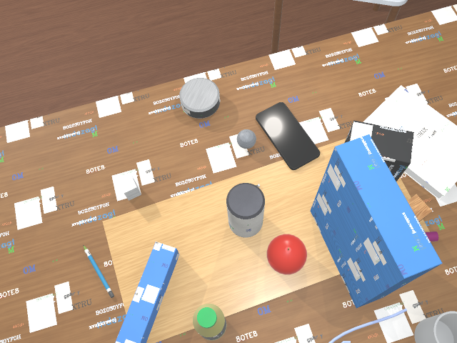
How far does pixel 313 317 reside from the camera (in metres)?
0.83

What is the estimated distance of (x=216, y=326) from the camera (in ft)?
2.41

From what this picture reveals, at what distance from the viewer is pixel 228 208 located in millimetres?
795

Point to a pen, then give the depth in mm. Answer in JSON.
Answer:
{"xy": [98, 272], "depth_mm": 873}

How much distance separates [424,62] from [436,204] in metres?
0.33

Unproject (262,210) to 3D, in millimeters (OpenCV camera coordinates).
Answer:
(57, 66, 794)

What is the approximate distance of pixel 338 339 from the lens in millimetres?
816

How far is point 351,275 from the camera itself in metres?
0.79

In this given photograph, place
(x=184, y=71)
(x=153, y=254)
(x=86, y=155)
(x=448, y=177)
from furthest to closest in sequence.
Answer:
(x=184, y=71) → (x=86, y=155) → (x=448, y=177) → (x=153, y=254)

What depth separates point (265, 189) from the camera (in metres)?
0.93

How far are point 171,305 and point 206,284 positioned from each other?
7.4 cm

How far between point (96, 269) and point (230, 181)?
0.31 metres

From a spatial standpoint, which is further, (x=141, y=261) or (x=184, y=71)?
(x=184, y=71)

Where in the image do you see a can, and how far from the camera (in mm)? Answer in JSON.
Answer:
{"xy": [245, 209], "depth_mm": 789}

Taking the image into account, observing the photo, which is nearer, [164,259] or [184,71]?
[164,259]

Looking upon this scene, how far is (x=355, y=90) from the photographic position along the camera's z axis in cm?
101.9

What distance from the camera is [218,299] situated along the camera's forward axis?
85.1 cm

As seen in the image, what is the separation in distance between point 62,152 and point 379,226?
0.67m

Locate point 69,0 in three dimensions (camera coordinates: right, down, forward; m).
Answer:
(-0.718, -0.772, 2.122)
